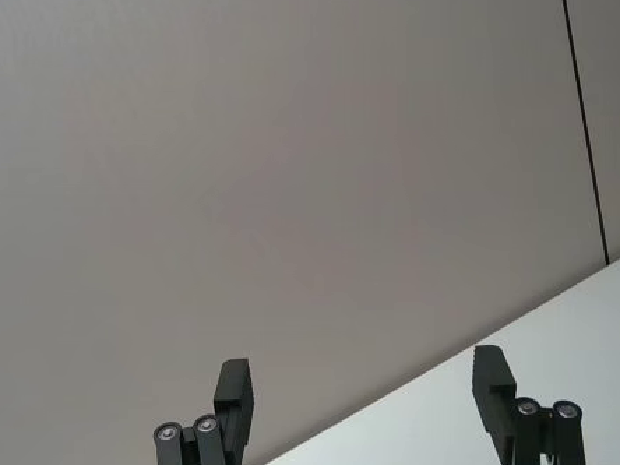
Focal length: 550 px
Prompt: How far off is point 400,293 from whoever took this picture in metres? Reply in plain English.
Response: 0.440 metres.

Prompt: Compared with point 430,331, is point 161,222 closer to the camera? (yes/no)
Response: yes

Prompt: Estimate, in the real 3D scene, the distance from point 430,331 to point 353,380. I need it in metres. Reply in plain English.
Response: My estimate is 0.076 metres.

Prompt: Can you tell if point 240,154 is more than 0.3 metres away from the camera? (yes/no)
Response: yes

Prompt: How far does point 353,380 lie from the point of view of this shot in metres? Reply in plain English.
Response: It's 0.440 metres away.

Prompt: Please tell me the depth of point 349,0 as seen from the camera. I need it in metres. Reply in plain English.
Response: Approximately 0.372 metres.

